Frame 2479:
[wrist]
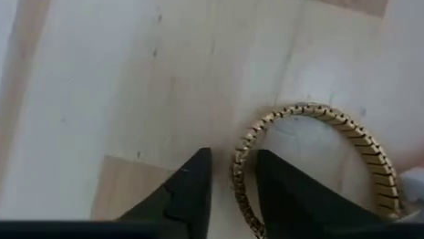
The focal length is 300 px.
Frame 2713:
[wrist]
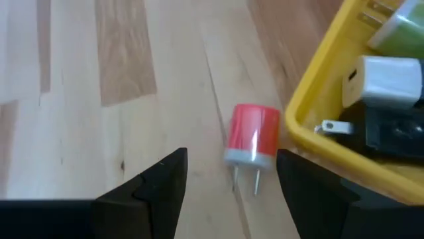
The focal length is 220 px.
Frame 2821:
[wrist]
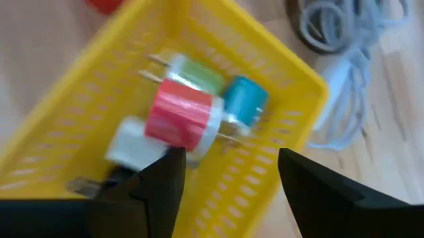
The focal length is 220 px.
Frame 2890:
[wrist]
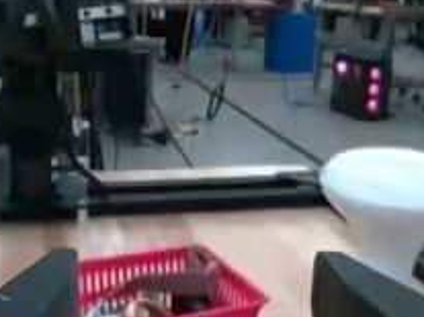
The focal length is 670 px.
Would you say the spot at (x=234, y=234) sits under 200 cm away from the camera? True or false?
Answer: True.
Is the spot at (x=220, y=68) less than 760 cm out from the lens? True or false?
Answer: True.
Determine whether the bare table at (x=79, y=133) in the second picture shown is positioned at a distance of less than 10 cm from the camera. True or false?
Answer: False.
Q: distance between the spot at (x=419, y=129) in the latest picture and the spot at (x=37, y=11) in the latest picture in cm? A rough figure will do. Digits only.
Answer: 458
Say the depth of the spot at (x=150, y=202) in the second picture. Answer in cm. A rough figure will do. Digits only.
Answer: 6
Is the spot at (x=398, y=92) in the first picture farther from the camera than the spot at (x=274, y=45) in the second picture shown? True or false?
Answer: False.
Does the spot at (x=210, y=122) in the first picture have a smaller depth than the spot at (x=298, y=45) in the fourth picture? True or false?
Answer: True.
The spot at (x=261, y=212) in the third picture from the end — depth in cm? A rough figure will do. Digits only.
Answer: 14
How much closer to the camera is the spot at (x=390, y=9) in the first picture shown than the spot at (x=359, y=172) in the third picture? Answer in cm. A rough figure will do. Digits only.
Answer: 9
